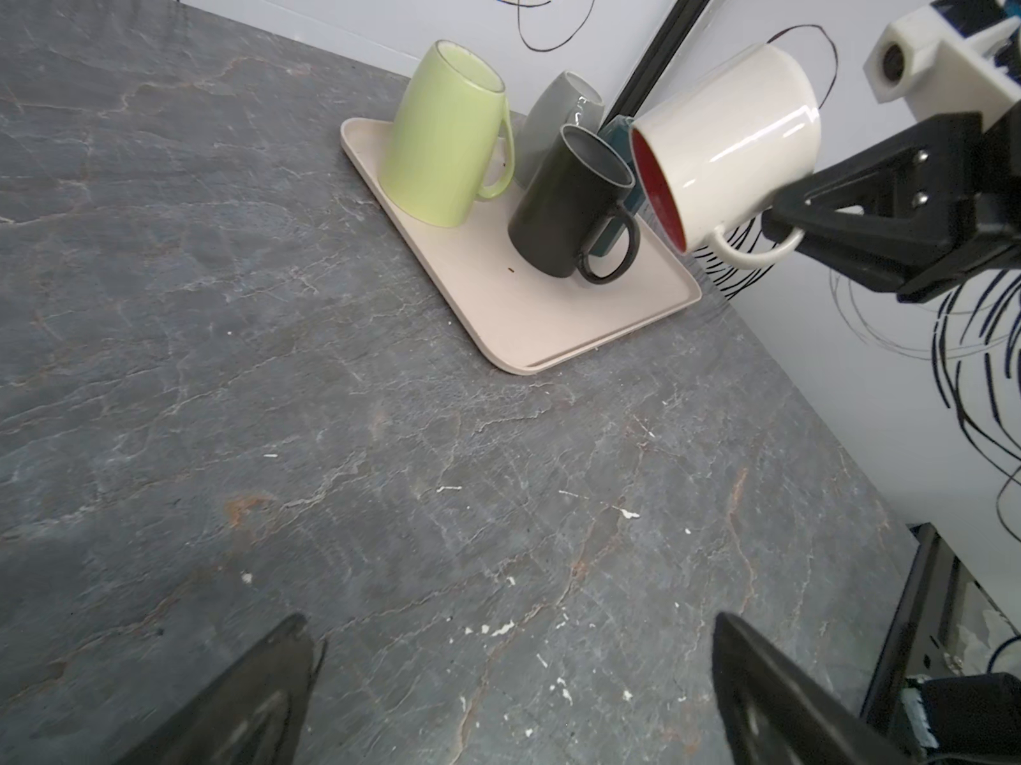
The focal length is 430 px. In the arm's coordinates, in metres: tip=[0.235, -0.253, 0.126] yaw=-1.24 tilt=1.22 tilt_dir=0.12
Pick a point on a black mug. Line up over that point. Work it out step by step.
Black mug: at (568, 204)
Going straight down, the gripper lands at: (369, 692)
Error right in the picture: about 0.082 m
Error up in the picture: about 0.325 m
Picture right, in the arm's axes = (cos(yaw), sin(yaw)) = (cos(-1.24), sin(-1.24)) = (0.325, -0.946)
Picture up, in the arm's axes = (-sin(yaw), cos(yaw)) = (0.946, 0.325)
Move = error right * picture right + error up * picture up = 0.082 * (0.325, -0.946) + 0.325 * (0.946, 0.325) = (0.334, 0.028) m
New position = tip + move = (0.235, -0.253) + (0.334, 0.028) = (0.569, -0.225) m
Length of the move = sqrt(0.334^2 + 0.028^2) = 0.335 m
Lined up already (within 0.02 m)? 0.335 >= 0.02, so no
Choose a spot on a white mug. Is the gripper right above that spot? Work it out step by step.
White mug: at (729, 138)
Going straight down, the gripper lands at: (369, 692)
Error right in the picture: about 0.100 m
Error up in the picture: about 0.227 m
Picture right, in the arm's axes = (cos(yaw), sin(yaw)) = (cos(-1.24), sin(-1.24)) = (0.325, -0.946)
Picture up, in the arm's axes = (-sin(yaw), cos(yaw)) = (0.946, 0.325)
Move = error right * picture right + error up * picture up = 0.100 * (0.325, -0.946) + 0.227 * (0.946, 0.325) = (0.247, -0.021) m
New position = tip + move = (0.235, -0.253) + (0.247, -0.021) = (0.482, -0.274) m
Length of the move = sqrt(0.247^2 + (-0.021)^2) = 0.248 m
Lined up (within 0.02 m)? 0.248 >= 0.02, so no
